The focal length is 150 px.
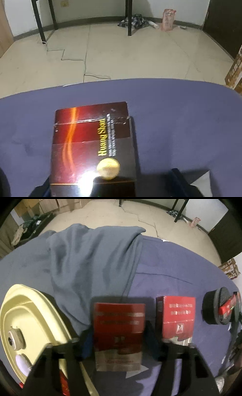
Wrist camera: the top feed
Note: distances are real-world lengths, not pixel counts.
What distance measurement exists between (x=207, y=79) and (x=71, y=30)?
4.678 feet

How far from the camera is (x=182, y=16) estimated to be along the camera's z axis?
5.345 feet

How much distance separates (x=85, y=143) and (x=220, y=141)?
120 millimetres

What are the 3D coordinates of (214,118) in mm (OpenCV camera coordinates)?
(96, 16, 131)

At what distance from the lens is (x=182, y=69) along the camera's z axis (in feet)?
3.57

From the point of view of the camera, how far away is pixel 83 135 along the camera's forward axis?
10.3 centimetres

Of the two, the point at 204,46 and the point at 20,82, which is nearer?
the point at 20,82

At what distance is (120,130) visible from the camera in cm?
10.6

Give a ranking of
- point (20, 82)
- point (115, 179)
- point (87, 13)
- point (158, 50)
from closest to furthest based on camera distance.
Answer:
1. point (115, 179)
2. point (20, 82)
3. point (158, 50)
4. point (87, 13)

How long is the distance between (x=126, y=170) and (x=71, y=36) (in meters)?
1.56

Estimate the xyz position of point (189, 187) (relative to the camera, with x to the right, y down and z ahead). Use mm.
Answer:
(46, 55, 77)

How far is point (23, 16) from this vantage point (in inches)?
52.91

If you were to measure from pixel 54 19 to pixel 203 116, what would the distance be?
6.062 feet

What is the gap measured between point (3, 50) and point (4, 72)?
448mm

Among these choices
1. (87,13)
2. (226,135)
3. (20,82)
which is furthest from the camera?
(87,13)

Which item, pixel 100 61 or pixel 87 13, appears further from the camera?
pixel 87 13

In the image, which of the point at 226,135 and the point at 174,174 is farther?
the point at 226,135

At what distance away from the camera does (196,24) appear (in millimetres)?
1711

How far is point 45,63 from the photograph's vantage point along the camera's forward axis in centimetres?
110.2

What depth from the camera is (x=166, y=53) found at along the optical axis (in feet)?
3.97

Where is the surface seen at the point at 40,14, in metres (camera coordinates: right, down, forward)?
(-0.907, -1.061, 1.402)

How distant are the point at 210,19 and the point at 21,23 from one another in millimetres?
2366

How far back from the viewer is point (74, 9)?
1.47 m
